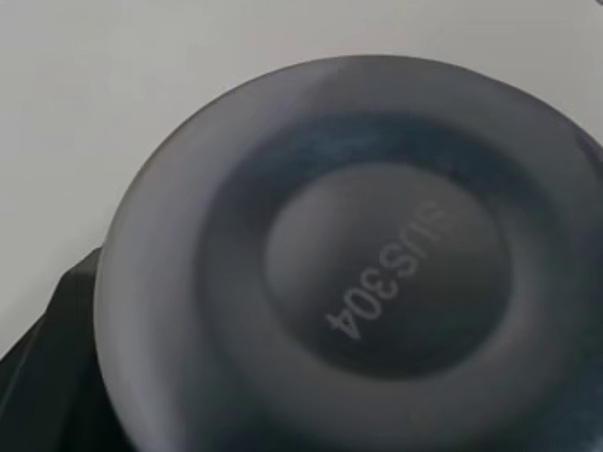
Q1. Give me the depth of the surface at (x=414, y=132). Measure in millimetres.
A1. approximately 67 millimetres

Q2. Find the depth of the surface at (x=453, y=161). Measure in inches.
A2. approximately 2.6 inches

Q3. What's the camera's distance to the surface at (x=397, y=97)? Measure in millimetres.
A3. approximately 69 millimetres

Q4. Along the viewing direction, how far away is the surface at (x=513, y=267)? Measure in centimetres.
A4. approximately 6.2 centimetres

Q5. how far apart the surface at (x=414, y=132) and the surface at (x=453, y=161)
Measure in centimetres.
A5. approximately 0.5 centimetres

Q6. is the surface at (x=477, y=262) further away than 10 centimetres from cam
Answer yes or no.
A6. no

